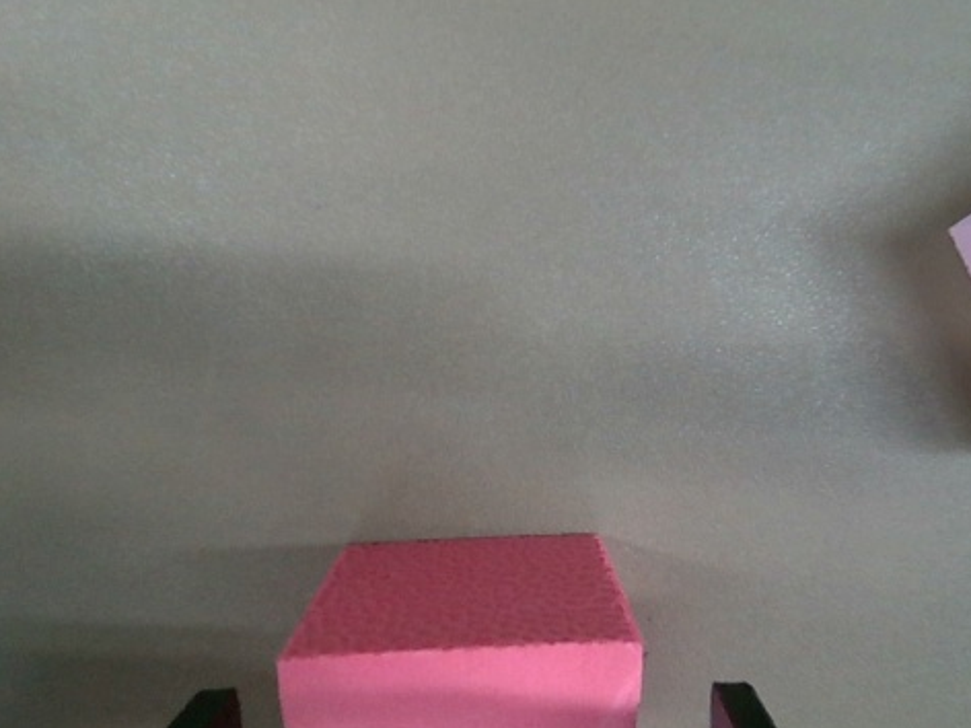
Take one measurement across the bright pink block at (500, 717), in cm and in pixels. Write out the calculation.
Physical size ≈ 5.6 cm
Edge pixels: (284, 717), (634, 717)
Apparent size = 634 - 284 = 350 px
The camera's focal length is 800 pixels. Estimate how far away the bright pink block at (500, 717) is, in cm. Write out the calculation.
Depth = focal length * physical size / apparent size = 800 * 5.6 / 350 = 12.8 cm
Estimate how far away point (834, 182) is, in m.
0.176
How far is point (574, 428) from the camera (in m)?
0.183
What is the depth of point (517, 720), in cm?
12.8
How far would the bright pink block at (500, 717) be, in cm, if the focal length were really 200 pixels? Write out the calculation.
Depth = focal length * physical size / apparent size = 200 * 5.6 / 350 = 3.2 cm
